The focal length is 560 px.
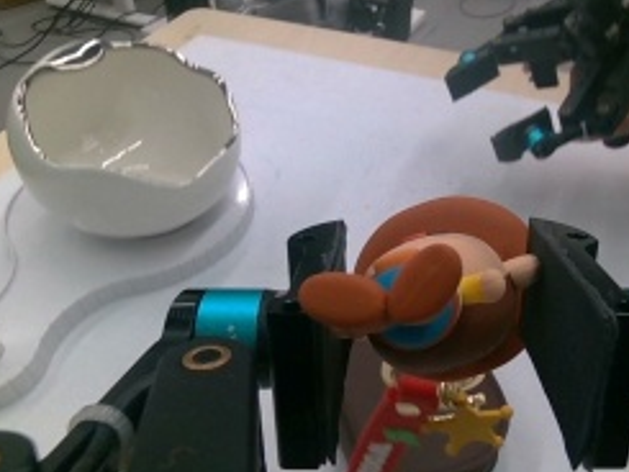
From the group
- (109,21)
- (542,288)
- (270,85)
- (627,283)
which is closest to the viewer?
(542,288)

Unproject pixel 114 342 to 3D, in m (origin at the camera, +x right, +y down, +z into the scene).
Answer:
(-0.115, 0.063, 0.341)

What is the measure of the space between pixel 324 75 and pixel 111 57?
24.8 cm

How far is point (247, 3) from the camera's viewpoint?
2.086 metres

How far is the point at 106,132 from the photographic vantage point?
41.3 centimetres

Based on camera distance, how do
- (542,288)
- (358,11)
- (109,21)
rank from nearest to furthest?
1. (542,288)
2. (358,11)
3. (109,21)

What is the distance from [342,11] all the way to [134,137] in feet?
5.563

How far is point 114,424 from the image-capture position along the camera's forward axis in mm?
72

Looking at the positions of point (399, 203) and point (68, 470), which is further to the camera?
point (399, 203)

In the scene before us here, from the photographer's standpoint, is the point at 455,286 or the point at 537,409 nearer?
the point at 455,286

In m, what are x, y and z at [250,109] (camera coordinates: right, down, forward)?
(-0.057, -0.118, 0.536)

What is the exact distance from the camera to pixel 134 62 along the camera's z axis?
402mm

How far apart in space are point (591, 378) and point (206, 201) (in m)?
0.315

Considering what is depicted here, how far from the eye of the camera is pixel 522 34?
0.382 m

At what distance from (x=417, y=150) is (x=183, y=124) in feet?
0.635

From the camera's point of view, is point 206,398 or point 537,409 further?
point 537,409

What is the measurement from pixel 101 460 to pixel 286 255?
323 mm

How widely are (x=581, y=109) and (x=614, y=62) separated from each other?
0.035 m

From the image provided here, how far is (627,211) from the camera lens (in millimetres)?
414

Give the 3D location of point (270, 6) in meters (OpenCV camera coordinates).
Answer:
(-0.137, -0.764, 1.925)

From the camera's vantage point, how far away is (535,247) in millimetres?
105

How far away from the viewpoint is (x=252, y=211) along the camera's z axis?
1.382 ft

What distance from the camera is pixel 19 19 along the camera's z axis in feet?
7.385
